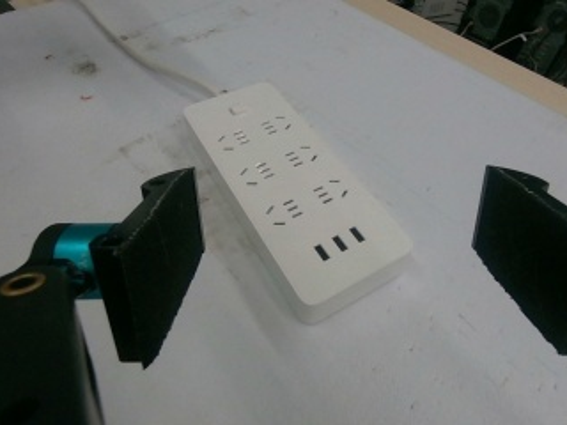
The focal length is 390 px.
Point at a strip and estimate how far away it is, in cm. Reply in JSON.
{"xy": [295, 195], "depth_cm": 26.9}
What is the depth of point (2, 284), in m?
0.068
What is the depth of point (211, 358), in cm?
22.9
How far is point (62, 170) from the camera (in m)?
0.319
